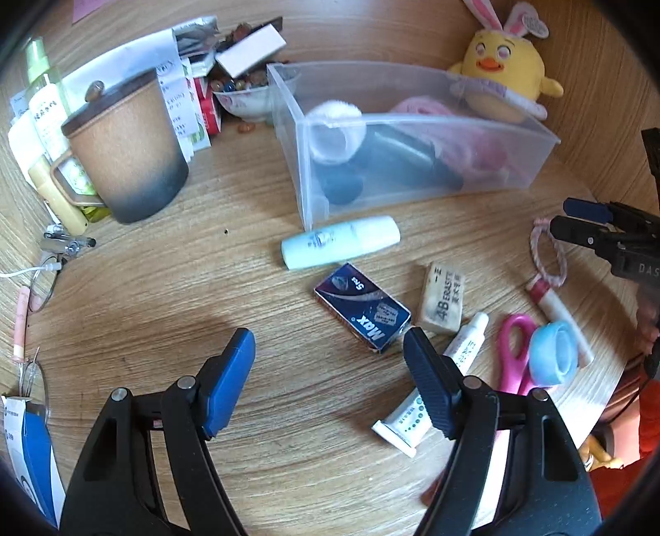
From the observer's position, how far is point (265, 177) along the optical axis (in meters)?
0.199

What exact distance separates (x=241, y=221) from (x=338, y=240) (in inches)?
2.94

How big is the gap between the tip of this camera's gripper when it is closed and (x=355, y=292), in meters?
0.025

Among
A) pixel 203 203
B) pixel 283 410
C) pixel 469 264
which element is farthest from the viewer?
pixel 203 203

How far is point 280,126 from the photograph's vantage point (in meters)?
0.191

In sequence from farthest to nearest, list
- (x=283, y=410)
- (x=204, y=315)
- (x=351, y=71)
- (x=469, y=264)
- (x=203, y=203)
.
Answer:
(x=351, y=71), (x=203, y=203), (x=469, y=264), (x=204, y=315), (x=283, y=410)

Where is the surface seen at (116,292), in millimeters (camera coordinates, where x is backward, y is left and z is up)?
(-136, 157, -19)

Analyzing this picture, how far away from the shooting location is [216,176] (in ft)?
0.662

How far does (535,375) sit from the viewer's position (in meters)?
0.097

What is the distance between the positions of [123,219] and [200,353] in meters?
0.144

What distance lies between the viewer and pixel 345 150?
124 mm

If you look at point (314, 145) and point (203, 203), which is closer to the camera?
point (314, 145)

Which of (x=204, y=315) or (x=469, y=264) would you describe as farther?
(x=469, y=264)

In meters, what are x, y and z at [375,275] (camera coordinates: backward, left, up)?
(-0.148, -0.027, -0.005)

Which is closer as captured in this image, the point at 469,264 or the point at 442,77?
the point at 469,264

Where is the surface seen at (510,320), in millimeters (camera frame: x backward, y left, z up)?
(-124, -110, -33)

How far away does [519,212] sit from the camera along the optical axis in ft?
0.611

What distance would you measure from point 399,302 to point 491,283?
0.074m

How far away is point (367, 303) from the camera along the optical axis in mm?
130

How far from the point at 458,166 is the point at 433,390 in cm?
15.5

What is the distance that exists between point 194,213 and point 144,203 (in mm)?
46

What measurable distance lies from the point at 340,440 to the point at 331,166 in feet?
0.460

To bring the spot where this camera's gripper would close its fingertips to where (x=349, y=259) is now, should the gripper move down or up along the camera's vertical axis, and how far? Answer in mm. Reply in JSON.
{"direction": "up", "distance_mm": 39}

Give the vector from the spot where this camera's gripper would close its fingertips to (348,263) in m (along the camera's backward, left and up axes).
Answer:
(-0.014, -0.011, 0.037)

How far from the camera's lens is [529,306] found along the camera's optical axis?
0.443 ft

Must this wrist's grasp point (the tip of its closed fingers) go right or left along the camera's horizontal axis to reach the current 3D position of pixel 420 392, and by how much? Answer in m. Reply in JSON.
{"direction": "right", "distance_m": 0.035}

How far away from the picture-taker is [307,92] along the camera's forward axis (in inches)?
8.71
